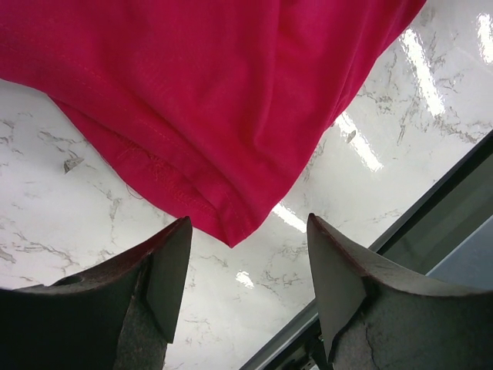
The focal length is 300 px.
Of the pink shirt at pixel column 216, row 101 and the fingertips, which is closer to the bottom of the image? the fingertips
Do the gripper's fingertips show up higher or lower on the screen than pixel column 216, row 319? higher
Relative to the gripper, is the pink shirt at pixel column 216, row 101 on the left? yep
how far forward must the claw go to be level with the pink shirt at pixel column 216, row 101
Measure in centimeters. 6.4 cm
